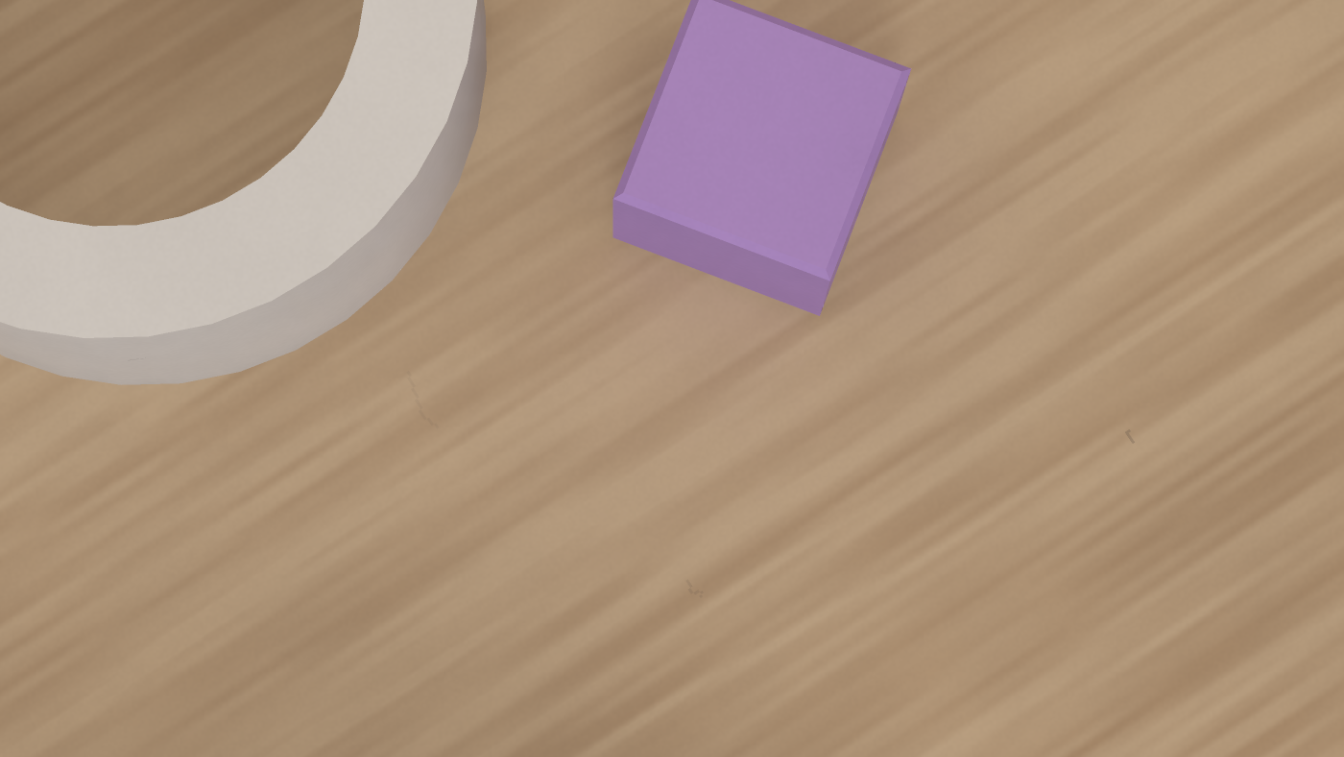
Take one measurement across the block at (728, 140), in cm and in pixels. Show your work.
True span ≈ 3.6 cm
Edges: (648, 110), (866, 192)
Apparent span = √((866 - 648)² + (192 - 110)²) = 233 px
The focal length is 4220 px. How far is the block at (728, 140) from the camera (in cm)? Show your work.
Distance = focal length · true span / apparent span = 4220 · 3.6 / 233 = 65.2 cm
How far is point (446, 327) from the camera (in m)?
0.679
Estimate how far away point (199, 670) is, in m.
0.670
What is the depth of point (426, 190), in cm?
65.2
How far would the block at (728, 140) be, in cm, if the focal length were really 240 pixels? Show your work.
Distance = focal length · true span / apparent span = 240 · 3.6 / 233 = 3.7 cm
